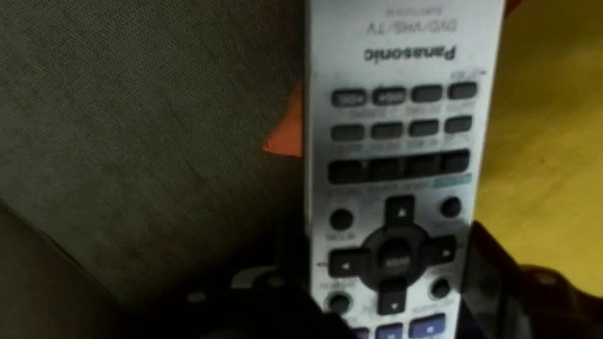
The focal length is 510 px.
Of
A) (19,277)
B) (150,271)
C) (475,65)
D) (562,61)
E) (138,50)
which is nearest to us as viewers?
(475,65)

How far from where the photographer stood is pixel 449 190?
0.485ft

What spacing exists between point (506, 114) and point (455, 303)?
3.83 inches

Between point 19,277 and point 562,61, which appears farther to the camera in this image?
point 19,277

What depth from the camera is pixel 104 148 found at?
44.1cm

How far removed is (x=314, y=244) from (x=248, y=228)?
359 mm

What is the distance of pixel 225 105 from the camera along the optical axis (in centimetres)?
43.1

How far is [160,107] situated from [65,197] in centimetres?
13.4

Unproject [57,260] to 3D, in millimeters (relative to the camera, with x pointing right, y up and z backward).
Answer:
(-244, -91, -506)

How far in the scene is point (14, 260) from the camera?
465 mm

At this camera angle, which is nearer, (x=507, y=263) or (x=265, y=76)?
(x=507, y=263)

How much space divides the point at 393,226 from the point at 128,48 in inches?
12.57

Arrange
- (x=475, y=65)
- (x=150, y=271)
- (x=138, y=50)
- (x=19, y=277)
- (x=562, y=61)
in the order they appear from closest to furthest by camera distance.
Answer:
(x=475, y=65) → (x=562, y=61) → (x=138, y=50) → (x=19, y=277) → (x=150, y=271)

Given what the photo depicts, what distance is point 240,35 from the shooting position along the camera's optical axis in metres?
0.41

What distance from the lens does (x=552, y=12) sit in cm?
21.6

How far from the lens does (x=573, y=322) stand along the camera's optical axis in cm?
10.1

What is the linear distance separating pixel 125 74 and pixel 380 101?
324 millimetres

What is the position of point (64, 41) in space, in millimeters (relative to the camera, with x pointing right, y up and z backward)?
(-182, 98, -392)

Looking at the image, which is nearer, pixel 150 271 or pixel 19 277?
pixel 19 277

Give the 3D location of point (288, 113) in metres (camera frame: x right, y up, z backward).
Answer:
(-0.009, 0.038, -0.349)

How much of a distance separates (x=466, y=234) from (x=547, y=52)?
0.11 m

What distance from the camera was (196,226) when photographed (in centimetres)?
49.3

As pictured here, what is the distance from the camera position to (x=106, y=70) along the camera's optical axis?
0.41 m
